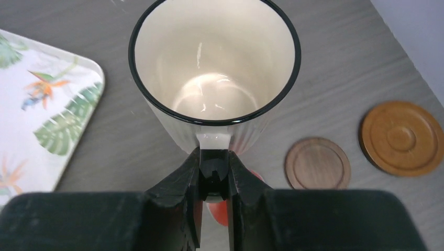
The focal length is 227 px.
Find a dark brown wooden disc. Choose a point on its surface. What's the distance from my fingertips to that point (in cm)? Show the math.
Where the fingertips would meet: at (214, 155), depth ≈ 14.9 cm
Dark brown wooden disc: at (317, 163), depth ≈ 31.7 cm
Ahead = object depth − fingertip depth = 31.7 − 14.9 = 16.8 cm
Right of the fingertips ≈ 14.1 cm
Down from the fingertips ≈ 3.2 cm
Straight-line distance = √(ahead² + right² + down²) = √(16.8² + 14.1² + 3.2²) = 22.2 cm
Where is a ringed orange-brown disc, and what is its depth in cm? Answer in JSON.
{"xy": [402, 137], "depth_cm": 32.0}
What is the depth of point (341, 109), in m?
0.340
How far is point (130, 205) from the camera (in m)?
0.036
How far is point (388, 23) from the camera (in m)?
0.370
